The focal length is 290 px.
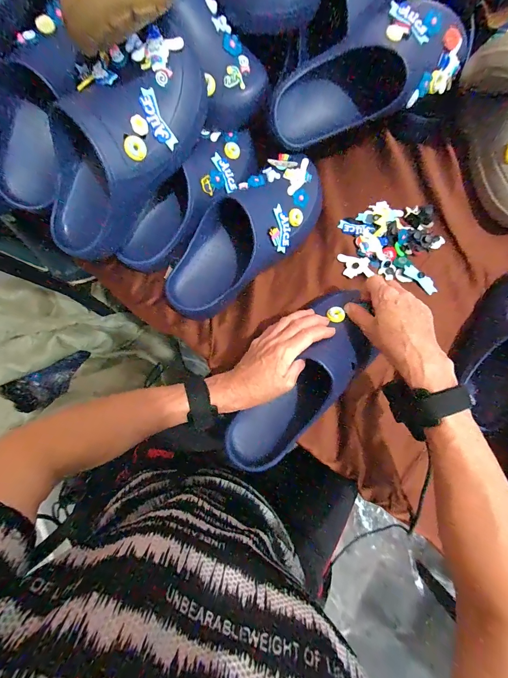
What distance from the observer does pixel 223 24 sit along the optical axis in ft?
1.252

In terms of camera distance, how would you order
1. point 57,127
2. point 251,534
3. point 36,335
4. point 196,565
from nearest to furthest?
point 196,565, point 251,534, point 57,127, point 36,335

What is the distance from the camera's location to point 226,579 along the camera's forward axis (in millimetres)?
223

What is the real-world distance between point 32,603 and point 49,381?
34.12 inches

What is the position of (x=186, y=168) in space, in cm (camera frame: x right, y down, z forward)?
(-9.5, -24.2, 40.5)

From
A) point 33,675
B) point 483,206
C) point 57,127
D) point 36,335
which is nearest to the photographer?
point 33,675

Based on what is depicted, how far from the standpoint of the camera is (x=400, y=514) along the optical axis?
0.386m

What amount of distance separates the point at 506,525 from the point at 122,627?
291mm

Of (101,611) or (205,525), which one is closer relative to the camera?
(101,611)

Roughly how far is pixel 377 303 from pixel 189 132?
31.9cm

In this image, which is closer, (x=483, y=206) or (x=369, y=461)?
(x=369, y=461)

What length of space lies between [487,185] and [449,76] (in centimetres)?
16.4

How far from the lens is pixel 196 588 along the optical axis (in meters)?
0.208

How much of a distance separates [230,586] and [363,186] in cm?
56.0

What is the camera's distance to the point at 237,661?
17.9 cm

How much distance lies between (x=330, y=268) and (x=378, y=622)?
1.065 meters

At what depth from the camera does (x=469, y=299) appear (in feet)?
1.472

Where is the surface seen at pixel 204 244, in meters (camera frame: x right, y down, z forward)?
(-0.075, -0.144, 0.437)

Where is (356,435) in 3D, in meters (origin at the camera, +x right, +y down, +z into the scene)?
(0.147, 0.138, 0.412)

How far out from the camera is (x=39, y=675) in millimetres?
142

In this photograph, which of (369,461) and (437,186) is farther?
(437,186)

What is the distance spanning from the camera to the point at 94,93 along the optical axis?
320mm

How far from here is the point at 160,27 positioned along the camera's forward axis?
32.3 centimetres
